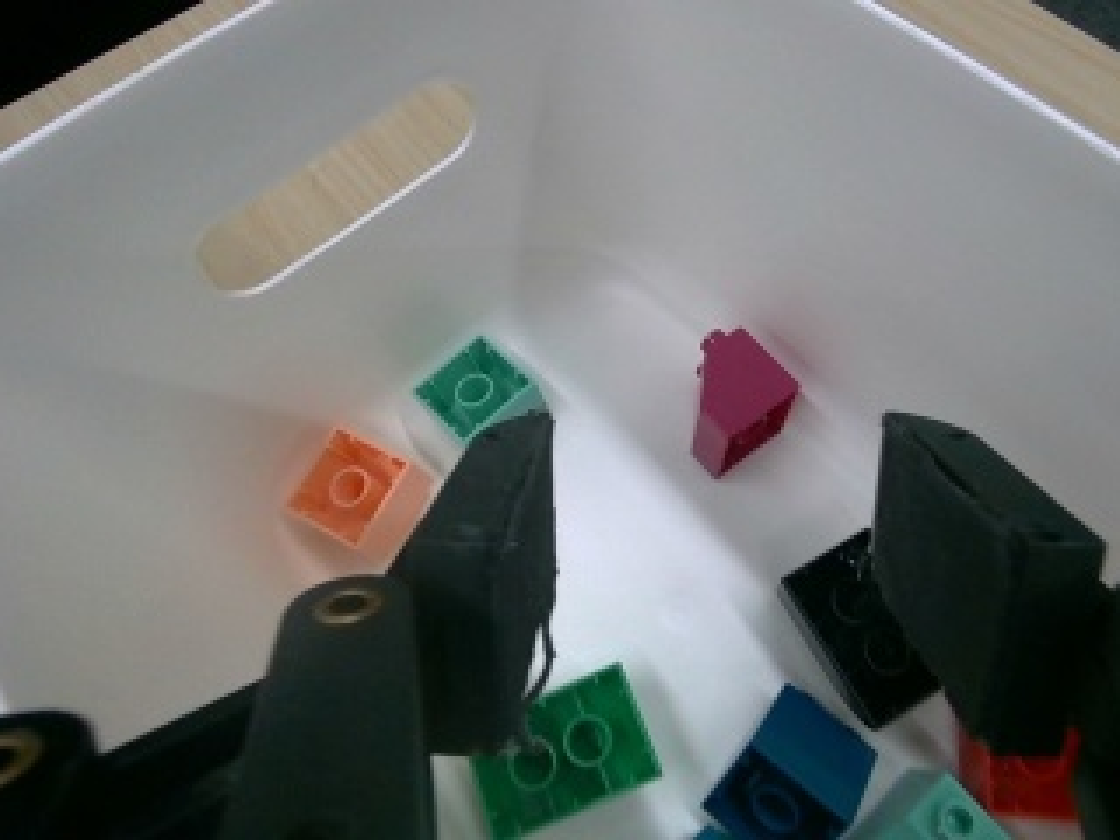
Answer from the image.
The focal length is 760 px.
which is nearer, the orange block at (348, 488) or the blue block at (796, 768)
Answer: the blue block
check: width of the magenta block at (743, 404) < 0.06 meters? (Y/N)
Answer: Y
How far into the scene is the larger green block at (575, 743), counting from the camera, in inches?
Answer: 8.1 inches
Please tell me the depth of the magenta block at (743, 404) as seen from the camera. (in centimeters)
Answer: 23.7 centimeters
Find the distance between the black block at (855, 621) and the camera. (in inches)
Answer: 8.6 inches
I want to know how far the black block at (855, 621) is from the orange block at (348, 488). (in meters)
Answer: 0.161 meters
